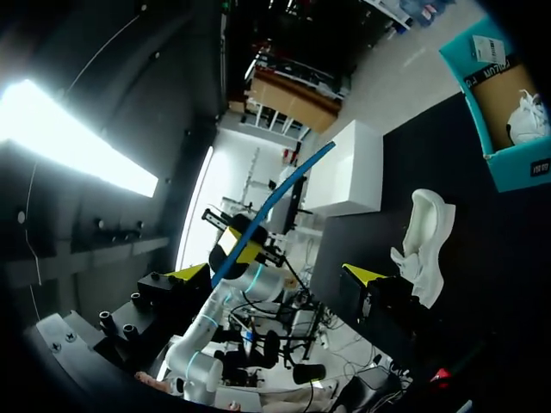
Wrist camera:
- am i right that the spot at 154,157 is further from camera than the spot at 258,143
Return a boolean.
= false
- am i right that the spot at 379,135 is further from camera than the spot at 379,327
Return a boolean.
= true
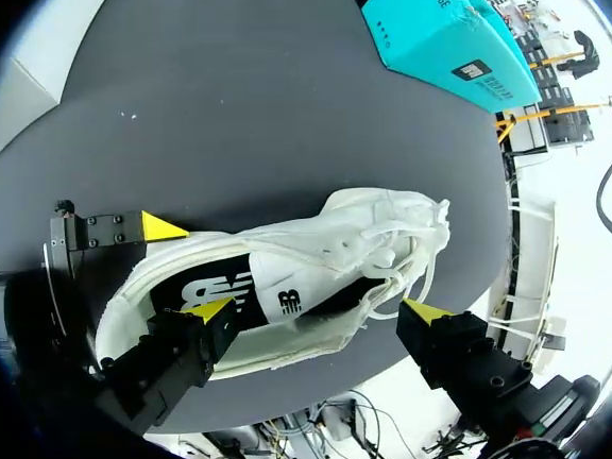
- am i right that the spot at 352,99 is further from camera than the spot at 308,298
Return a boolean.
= true
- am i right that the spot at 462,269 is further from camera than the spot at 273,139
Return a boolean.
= true
